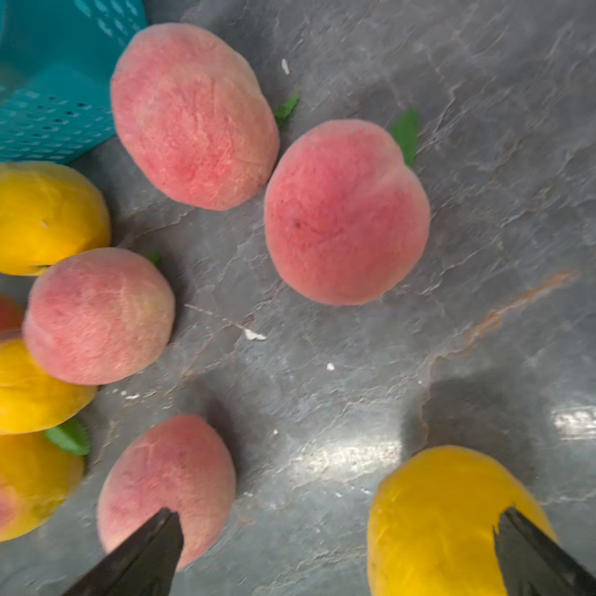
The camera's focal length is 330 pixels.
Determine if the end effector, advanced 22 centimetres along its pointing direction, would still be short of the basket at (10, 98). No.
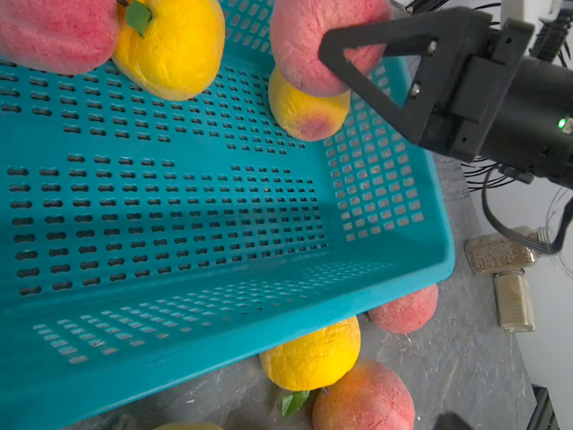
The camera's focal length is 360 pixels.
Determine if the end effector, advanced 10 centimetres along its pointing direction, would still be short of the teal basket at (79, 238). Yes.
